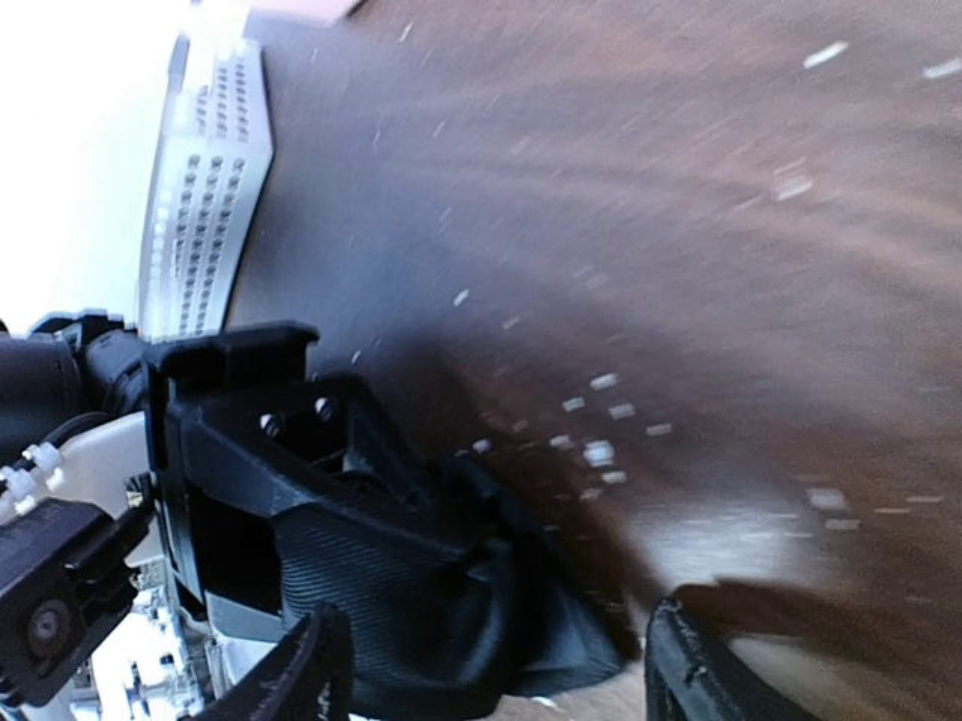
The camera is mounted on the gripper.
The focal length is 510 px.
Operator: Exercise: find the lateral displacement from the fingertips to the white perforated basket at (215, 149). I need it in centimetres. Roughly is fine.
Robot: 18 centimeters to the left, roughly.
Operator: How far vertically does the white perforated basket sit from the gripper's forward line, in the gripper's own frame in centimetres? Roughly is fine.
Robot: Looks like 10 centimeters up.
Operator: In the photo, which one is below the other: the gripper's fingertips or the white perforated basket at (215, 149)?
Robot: The gripper's fingertips appear below the white perforated basket at (215, 149) in the photo.
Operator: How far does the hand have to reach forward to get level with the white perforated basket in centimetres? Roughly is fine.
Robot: Around 24 centimeters to go.
